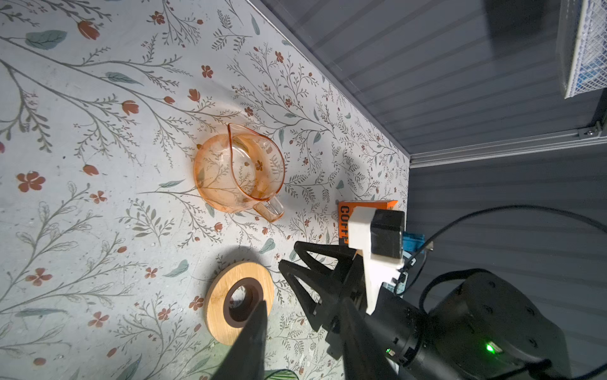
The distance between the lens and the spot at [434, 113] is 59.9 cm.
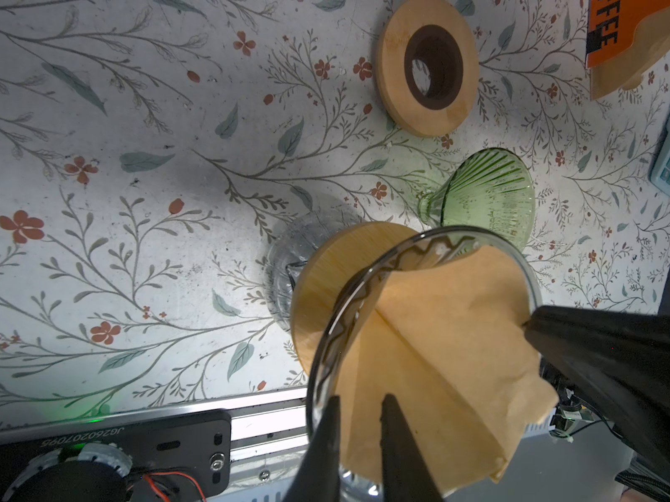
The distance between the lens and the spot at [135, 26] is 19.1 cm.
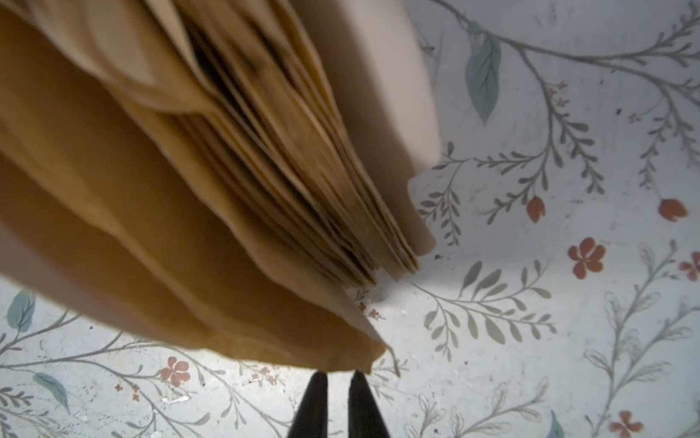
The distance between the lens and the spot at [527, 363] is 13.9 cm.
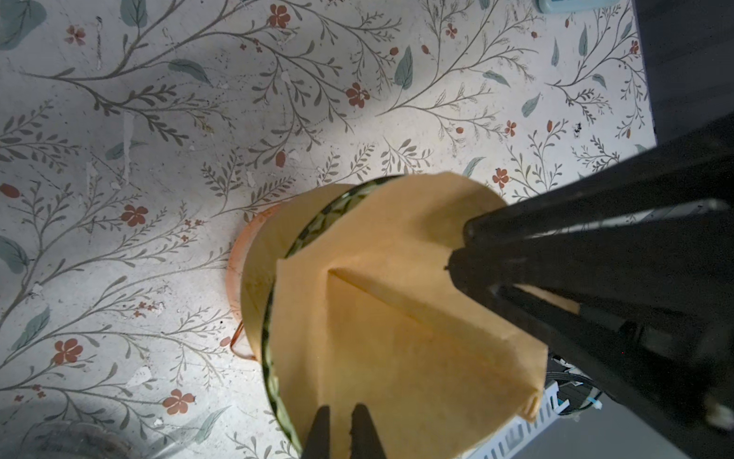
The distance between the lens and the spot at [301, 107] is 23.8 cm.
